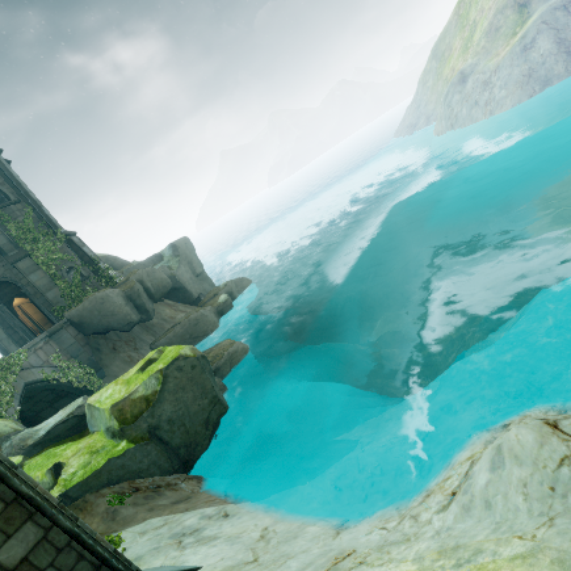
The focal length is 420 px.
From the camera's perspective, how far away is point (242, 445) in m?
13.5

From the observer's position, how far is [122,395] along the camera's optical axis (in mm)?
11470

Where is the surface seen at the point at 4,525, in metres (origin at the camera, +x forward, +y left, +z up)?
(5.22, 3.35, -2.93)

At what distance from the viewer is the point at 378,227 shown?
144 feet

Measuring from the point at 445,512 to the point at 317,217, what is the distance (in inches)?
2752

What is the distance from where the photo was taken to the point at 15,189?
26.8m

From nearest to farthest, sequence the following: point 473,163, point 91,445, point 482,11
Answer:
point 91,445
point 473,163
point 482,11

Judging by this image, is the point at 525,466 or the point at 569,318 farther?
the point at 569,318

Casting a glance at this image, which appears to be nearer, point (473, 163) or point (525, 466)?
point (525, 466)

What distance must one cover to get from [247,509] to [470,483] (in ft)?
16.7

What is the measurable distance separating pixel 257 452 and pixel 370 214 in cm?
4594

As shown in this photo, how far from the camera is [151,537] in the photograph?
8.30m

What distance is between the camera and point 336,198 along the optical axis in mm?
72286

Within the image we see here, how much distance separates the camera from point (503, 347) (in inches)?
350

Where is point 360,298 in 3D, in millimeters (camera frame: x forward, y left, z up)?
(34406, -6356, -1228)

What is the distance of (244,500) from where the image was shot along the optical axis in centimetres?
913

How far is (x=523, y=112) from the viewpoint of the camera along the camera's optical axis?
3084 cm

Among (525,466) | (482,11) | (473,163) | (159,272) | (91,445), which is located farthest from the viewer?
(482,11)

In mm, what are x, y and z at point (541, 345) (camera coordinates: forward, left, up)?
(8187, -5411, -1279)

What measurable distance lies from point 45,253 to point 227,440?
57.5ft

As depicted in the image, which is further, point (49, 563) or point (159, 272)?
point (159, 272)

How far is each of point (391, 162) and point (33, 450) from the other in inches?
2221

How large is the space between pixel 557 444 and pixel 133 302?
2446 cm
